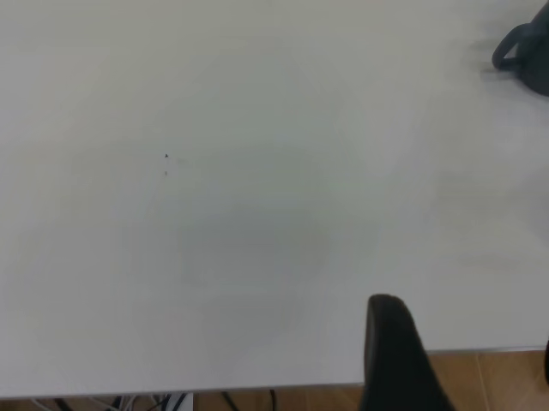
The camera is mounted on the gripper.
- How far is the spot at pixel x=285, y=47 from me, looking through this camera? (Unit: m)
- About 0.618m from the camera.
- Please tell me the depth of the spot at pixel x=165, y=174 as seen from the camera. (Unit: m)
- Maybe 0.541m.
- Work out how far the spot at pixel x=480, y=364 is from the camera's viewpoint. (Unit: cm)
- 140.7cm or so.
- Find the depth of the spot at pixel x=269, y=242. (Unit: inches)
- It's roughly 19.9in from the lens.
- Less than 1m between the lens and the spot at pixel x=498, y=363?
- No.
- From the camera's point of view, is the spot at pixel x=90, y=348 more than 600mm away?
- No.
